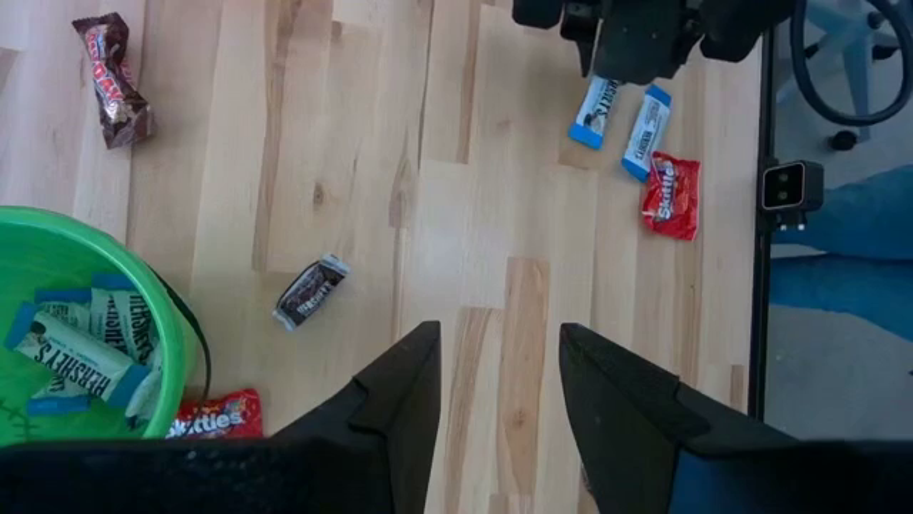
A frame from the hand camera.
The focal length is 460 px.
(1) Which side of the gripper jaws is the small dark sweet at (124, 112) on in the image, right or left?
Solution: left
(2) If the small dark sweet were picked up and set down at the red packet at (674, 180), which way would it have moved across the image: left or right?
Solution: right
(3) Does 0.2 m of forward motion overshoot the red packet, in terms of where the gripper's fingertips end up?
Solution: Nope
